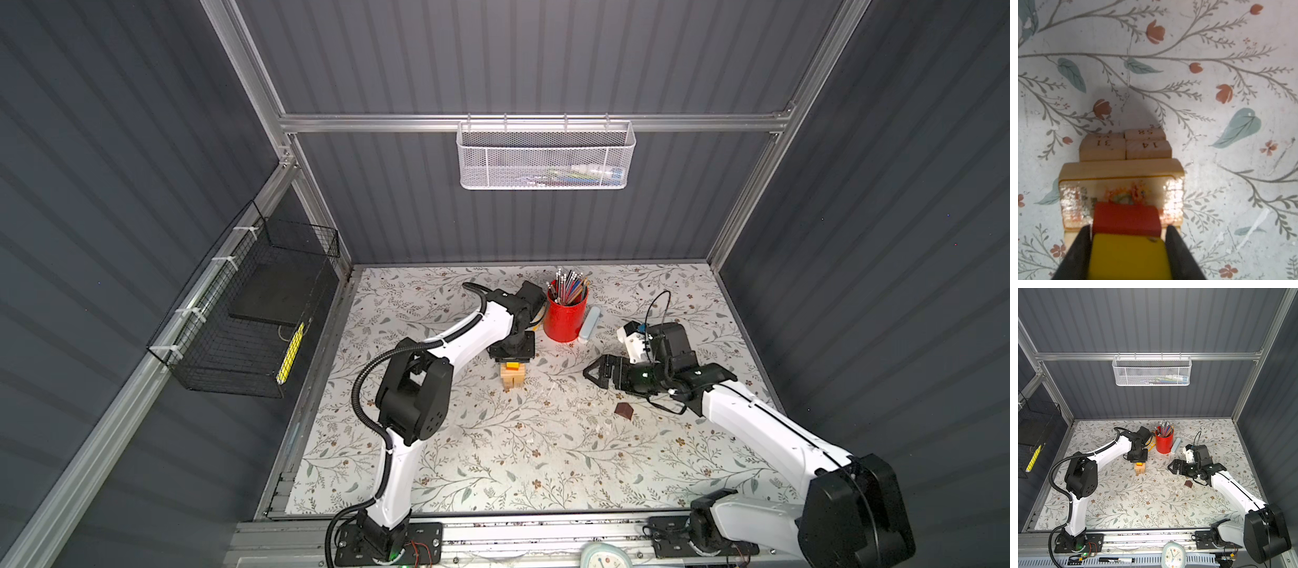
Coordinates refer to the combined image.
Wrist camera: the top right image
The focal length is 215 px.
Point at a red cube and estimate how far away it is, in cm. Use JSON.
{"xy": [1126, 218], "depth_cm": 9.5}
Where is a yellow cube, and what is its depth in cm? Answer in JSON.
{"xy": [1129, 269], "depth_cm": 7.5}
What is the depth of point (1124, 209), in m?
0.100
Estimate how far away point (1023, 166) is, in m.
0.146
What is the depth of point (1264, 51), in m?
0.129
